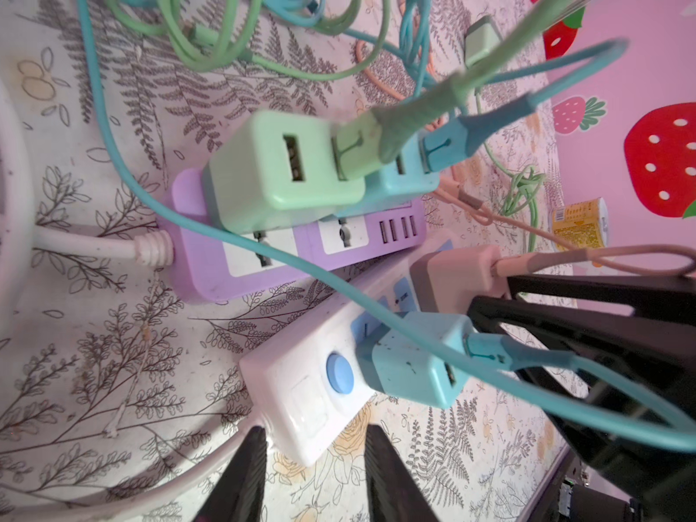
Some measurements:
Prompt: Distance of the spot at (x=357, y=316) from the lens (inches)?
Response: 6.3 inches

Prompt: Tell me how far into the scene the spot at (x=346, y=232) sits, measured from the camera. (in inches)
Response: 6.3 inches

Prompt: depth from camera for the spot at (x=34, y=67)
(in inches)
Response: 3.9 inches

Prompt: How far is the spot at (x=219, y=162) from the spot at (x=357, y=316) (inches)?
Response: 4.0 inches

